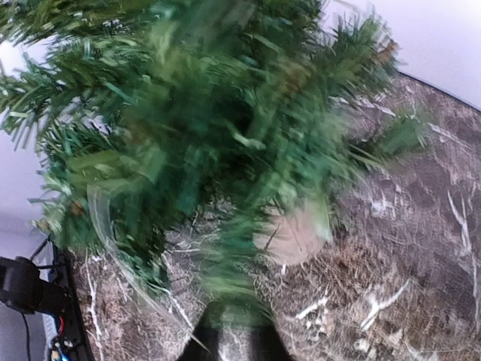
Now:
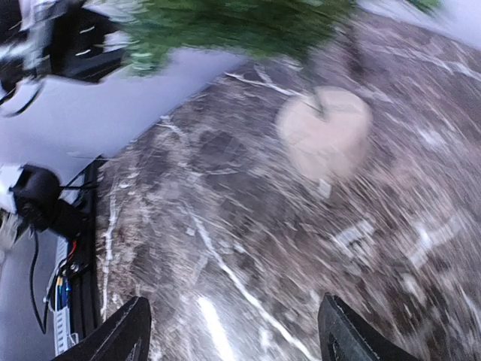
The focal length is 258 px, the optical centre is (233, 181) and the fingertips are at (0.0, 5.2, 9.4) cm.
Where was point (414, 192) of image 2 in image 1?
[363, 264]
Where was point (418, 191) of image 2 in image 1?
[367, 262]
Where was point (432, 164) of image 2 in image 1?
[381, 233]
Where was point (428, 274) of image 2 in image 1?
[375, 333]
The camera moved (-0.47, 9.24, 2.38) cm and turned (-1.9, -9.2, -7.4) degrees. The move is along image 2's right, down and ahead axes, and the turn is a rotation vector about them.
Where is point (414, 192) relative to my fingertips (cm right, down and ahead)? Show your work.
In image 1: (363, 264)
Lens distortion: too large to triangulate
Depth by eye ~ 20.4 cm
Right of the camera ~ 17.2 cm
Down from the camera ~ 1.1 cm
Offset = (right, down, depth) - fingertips = (17.2, 1.1, 20.4) - (0.0, 5.2, 9.4) = (17.2, -4.1, 11.0) cm
Would the fingertips close on that exact spot? no
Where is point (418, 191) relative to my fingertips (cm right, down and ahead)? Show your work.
In image 1: (367, 262)
Lens distortion: too large to triangulate
Depth by eye ~ 20.2 cm
Right of the camera ~ 17.7 cm
Down from the camera ~ 1.0 cm
Offset = (right, down, depth) - fingertips = (17.7, 1.0, 20.2) - (0.0, 5.2, 9.4) = (17.7, -4.2, 10.8) cm
Would the fingertips close on that exact spot? no
